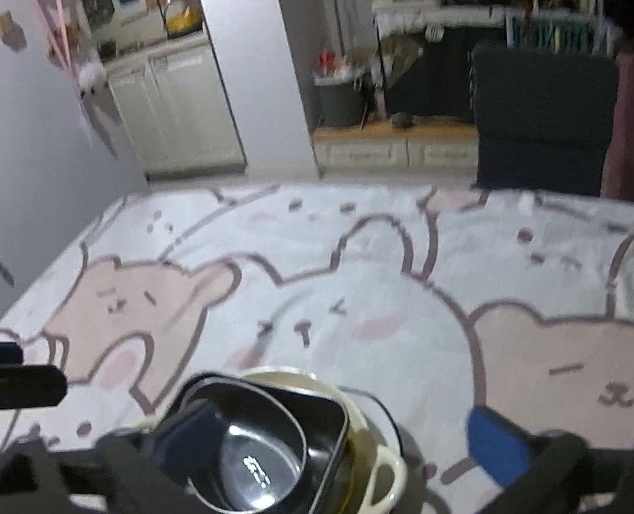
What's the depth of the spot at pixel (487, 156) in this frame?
roughly 120.5 cm
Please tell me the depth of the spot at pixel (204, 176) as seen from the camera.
roughly 280.9 cm
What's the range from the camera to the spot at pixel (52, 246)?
roughly 106.5 cm
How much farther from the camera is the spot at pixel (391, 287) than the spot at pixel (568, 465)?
roughly 44.2 cm
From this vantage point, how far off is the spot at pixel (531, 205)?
roughly 58.1 cm
